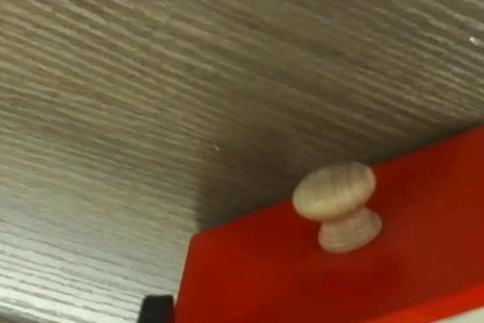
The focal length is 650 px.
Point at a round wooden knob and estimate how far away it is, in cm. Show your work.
Location: (337, 187)
Opposite edges: (330, 165), (342, 252)
Size in pixels = √((342 - 330)² + (252 - 165)²) = 88 px
True size ≈ 2.5 cm
Distance = focal length × true size / size in pixels = 650 × 2.5 / 88 = 18.5 cm
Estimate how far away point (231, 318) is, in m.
0.17
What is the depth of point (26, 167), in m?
0.24
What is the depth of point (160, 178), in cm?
23.9
